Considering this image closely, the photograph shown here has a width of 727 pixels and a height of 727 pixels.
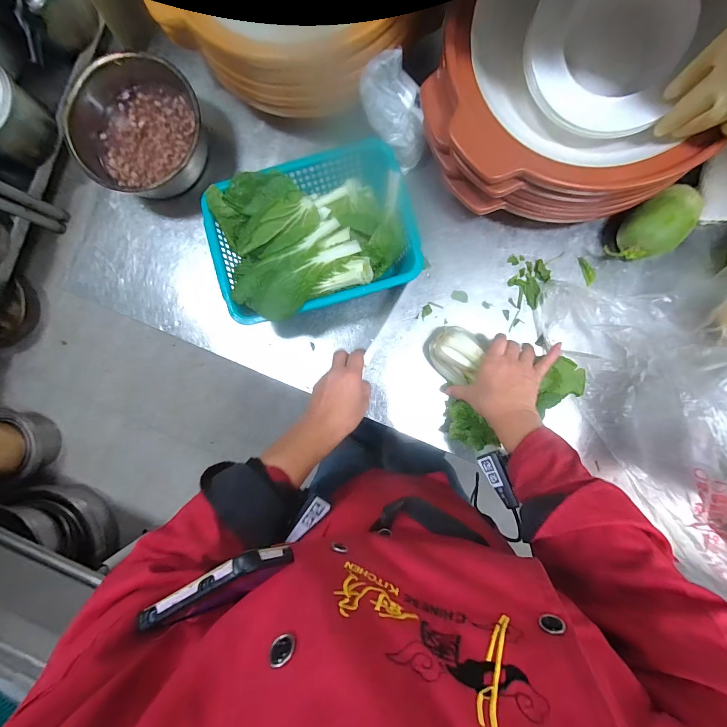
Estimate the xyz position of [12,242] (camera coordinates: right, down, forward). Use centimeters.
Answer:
(-141.1, -48.7, 135.5)

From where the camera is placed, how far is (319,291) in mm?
485

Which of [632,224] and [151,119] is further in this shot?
[151,119]

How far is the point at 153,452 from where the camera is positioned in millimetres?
1418

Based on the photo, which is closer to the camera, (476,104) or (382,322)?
(476,104)

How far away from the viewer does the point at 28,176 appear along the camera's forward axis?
1.317 meters

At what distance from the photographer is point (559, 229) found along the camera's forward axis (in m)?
0.560

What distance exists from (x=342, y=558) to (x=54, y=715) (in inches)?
6.17

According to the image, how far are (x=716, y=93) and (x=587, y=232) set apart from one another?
0.221 meters

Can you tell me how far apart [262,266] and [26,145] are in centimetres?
152.0

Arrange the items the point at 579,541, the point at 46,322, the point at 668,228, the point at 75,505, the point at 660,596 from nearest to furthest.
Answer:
1. the point at 660,596
2. the point at 579,541
3. the point at 668,228
4. the point at 75,505
5. the point at 46,322

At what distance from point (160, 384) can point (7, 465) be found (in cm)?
63.3

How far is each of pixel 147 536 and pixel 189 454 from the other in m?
1.279

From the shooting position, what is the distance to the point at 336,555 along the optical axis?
0.804 ft

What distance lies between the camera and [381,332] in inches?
22.30

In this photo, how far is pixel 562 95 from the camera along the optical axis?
0.417 meters

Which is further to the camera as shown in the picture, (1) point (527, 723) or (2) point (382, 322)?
(2) point (382, 322)

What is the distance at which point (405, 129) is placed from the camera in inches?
20.13

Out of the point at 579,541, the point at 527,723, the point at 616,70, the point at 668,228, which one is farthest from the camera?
the point at 668,228

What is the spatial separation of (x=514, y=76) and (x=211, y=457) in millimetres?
1582

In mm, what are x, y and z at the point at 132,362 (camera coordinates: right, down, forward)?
(-969, -3, 1416)

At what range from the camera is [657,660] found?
22.0 centimetres

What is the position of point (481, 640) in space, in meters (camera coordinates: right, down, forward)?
(0.068, 0.161, 0.196)
